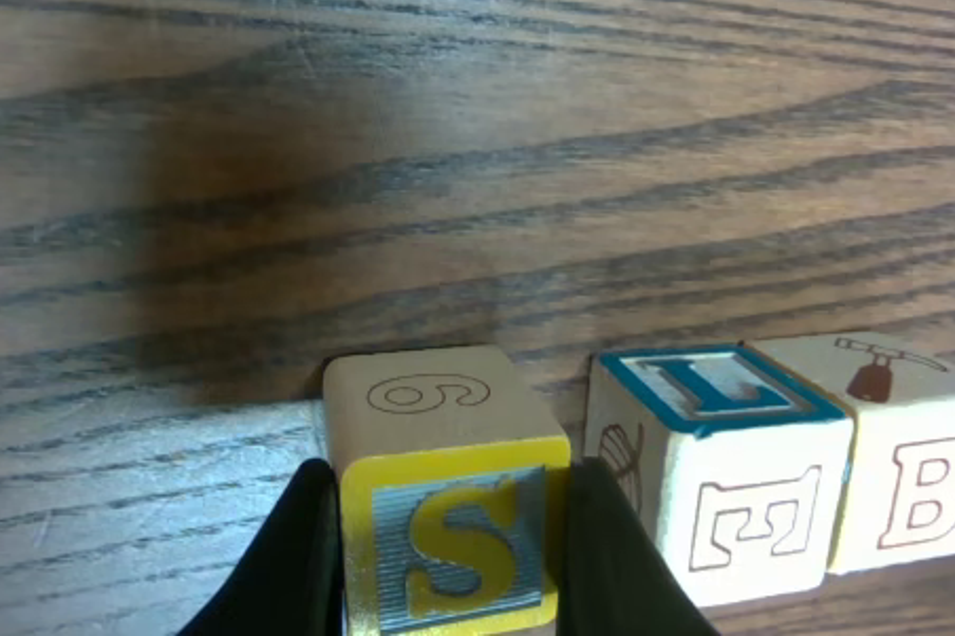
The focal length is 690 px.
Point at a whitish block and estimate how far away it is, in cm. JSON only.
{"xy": [719, 438], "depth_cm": 9.7}
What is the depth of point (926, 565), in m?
0.157
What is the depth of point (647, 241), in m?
0.120
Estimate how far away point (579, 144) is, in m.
0.113
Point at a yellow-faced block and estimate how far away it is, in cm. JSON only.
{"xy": [446, 438], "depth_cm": 8.7}
